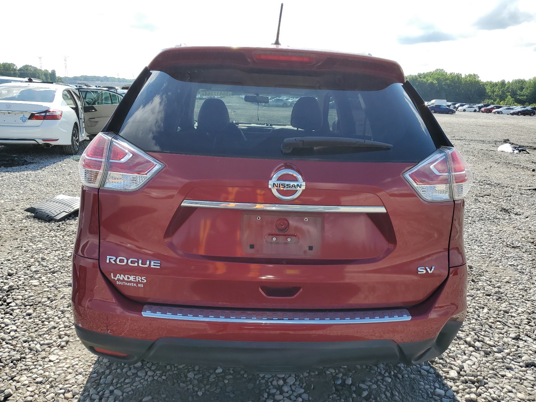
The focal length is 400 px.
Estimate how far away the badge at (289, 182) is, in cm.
143.5
